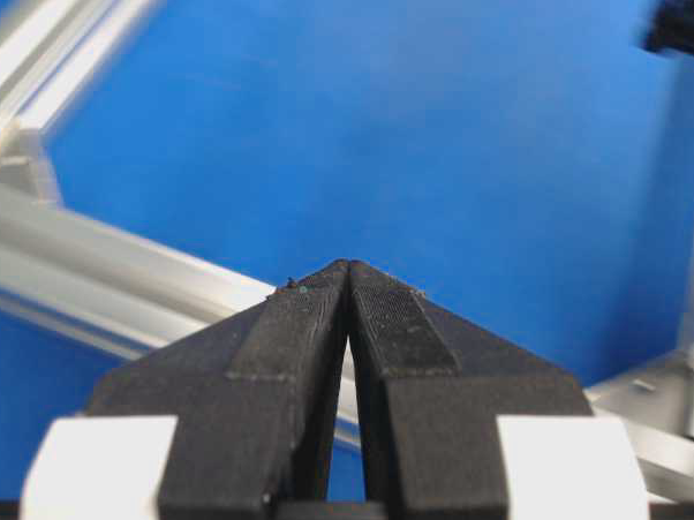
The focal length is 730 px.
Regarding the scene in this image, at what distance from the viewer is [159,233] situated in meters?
0.254

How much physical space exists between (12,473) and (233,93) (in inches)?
6.23

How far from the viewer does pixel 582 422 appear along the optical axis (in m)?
0.069

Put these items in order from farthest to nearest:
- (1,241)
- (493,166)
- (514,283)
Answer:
(493,166), (514,283), (1,241)

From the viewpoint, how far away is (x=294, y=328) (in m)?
0.100

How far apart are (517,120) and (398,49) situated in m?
0.059

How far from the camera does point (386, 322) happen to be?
4.08 inches

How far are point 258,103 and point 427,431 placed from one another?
23.6 centimetres

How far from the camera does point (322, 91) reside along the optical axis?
0.292 m

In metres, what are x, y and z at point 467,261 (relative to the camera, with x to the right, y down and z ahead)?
(0.042, 0.000, 0.255)

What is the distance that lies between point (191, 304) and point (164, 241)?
45 mm

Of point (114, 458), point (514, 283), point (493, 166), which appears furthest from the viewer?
point (493, 166)

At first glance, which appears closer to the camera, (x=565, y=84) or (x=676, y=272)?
(x=676, y=272)

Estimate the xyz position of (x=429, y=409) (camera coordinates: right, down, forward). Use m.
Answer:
(0.008, 0.014, 0.071)

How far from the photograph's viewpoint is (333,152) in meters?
0.276

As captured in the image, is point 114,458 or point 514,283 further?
point 514,283

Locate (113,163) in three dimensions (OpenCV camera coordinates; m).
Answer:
(-0.086, -0.036, 0.268)

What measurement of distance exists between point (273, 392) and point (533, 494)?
2.7cm

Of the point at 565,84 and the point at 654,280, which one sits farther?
the point at 565,84

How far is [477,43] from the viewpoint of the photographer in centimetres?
31.1

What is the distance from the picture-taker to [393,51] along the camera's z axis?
0.306 m

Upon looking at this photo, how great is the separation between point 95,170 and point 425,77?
0.443 ft

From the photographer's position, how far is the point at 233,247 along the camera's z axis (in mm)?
252
